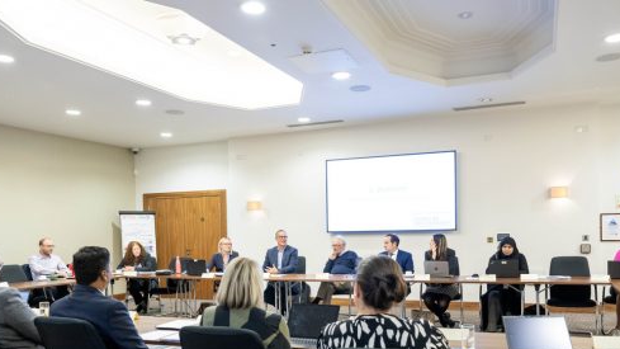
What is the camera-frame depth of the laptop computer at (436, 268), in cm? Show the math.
Edges: (424, 269), (448, 269)
Actual size parallel to the image plane ≈ 29.2 cm
Size in pixels = 448 − 424 = 24 px
Focal length ≈ 520 px
Distance from the camera = focal length × actual size / size in pixels = 520 × 29.2 / 24 = 632.7 cm
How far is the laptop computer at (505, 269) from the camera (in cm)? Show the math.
Edges: (485, 269), (519, 269)
Actual size parallel to the image plane ≈ 37.9 cm
Size in pixels = 519 − 485 = 34 px
Distance from the camera = focal length × actual size / size in pixels = 520 × 37.9 / 34 = 579.6 cm
